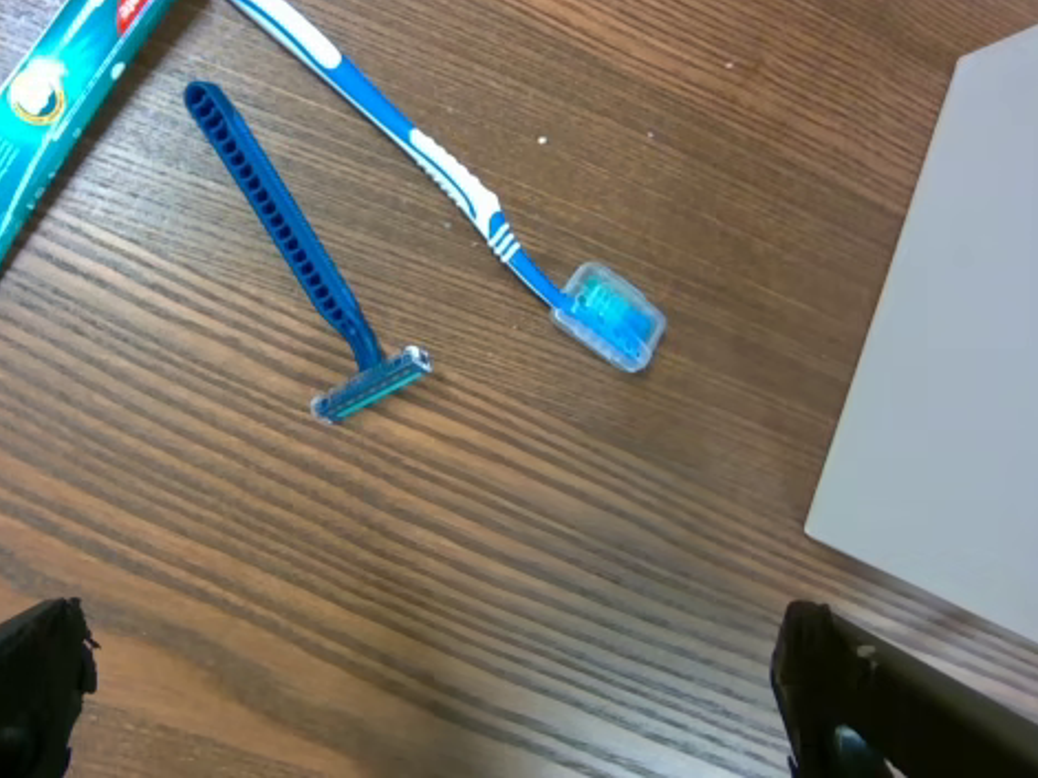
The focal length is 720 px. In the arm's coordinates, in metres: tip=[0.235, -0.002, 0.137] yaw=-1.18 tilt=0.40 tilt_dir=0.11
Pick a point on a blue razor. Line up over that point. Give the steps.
Blue razor: pixel (386, 373)
Spot straight below the gripper: (382, 449)
Error right in the picture ≈ 0.001 m
Error up in the picture ≈ 0.027 m
Picture right, in the arm's axes = (cos(yaw), sin(yaw)) = (cos(-1.18), sin(-1.18)) = (0.381, -0.925)
Picture up, in the arm's axes = (-sin(yaw), cos(yaw)) = (0.925, 0.381)
Move = error right * picture right + error up * picture up = 0.001 * (0.381, -0.925) + 0.027 * (0.925, 0.381) = (0.025, 0.009) m
Target = tip + move = (0.235, -0.002) + (0.025, 0.009) = (0.260, 0.007) m
Distance to move = sqrt(0.025^2 + 0.009^2) = 0.027 m
Lined up already (within 0.02 m)? 0.027 >= 0.02, so no
